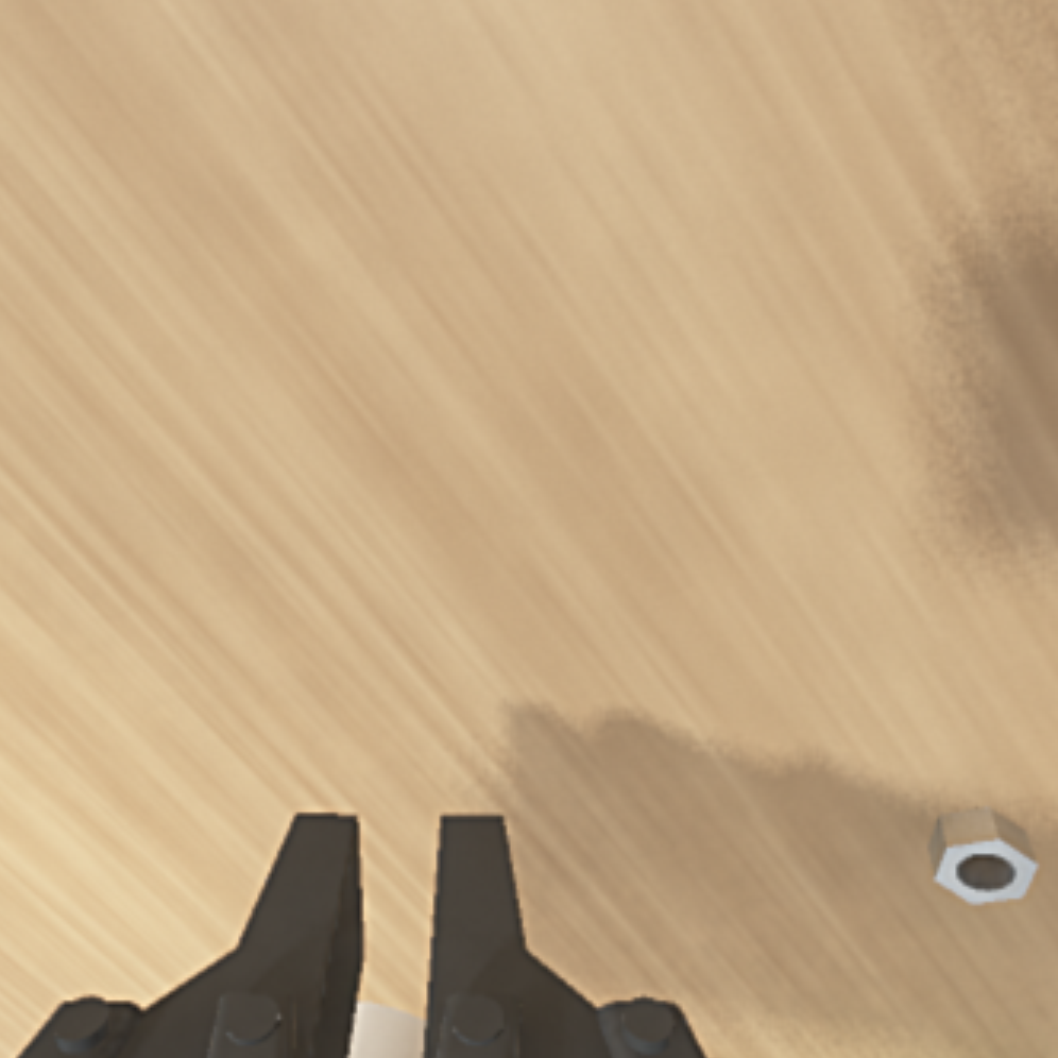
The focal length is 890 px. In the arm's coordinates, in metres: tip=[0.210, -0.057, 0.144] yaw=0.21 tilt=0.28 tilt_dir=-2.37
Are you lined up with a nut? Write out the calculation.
Nut: pixel (983, 871)
Where the gripper would land: (487, 665)
Error right in the image ≈ 0.082 m
Error up in the image ≈ -0.022 m
Image right, in the arm's axes = (cos(yaw), sin(yaw)) = (cos(0.21), sin(0.21)) = (0.978, 0.208)
Image up, in the arm's axes = (-sin(yaw), cos(yaw)) = (-0.208, 0.978)
Move = error right · image right + error up · image up = 0.082 · (0.978, 0.208) + (-0.022) · (-0.208, 0.978) = (0.085, -0.004) m
Goal = tip + move = (0.210, -0.057) + (0.085, -0.004) = (0.295, -0.061) m
Length of the move = √(0.085² + (-0.004)²) = 0.085 m
Lined up (within 0.02 m)? 0.085 ≥ 0.02, so no
